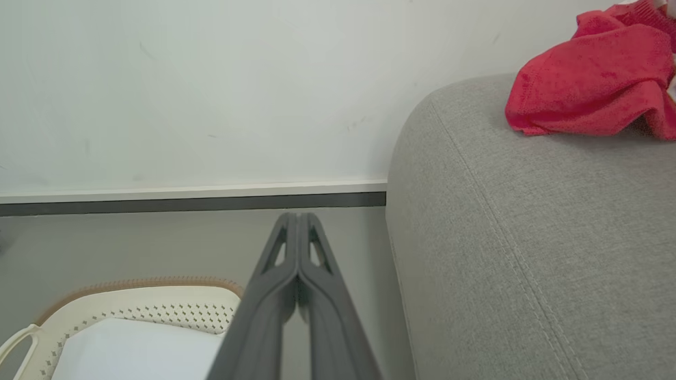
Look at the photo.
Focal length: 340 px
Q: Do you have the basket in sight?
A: Yes
